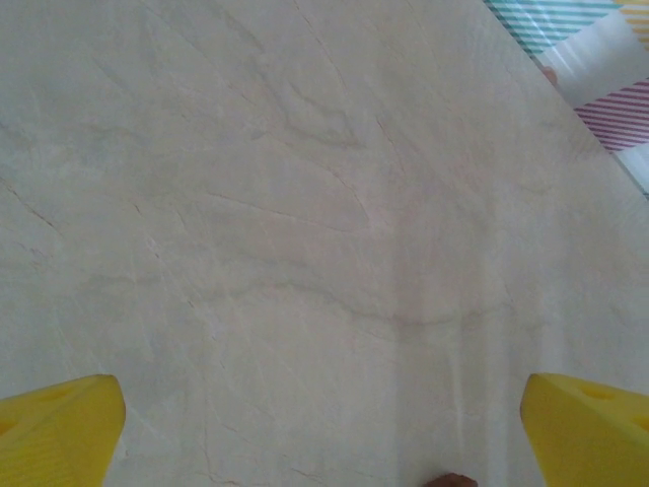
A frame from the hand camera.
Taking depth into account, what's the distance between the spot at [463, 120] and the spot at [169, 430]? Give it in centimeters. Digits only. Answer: 33.6
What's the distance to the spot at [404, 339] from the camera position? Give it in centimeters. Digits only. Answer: 29.4
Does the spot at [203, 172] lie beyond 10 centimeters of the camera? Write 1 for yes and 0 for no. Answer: 1
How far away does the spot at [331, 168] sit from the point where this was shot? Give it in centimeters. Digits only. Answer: 28.3
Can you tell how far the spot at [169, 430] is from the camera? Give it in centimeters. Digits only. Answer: 20.9
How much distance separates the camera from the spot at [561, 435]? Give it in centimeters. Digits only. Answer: 8.3
